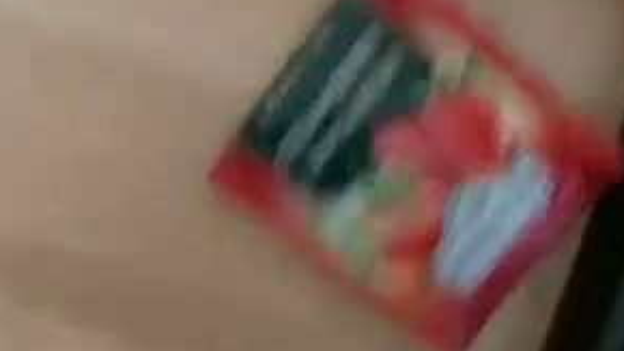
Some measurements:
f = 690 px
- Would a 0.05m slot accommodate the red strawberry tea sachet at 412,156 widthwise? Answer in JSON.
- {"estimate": false}
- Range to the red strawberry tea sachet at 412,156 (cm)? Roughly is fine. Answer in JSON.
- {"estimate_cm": 17}
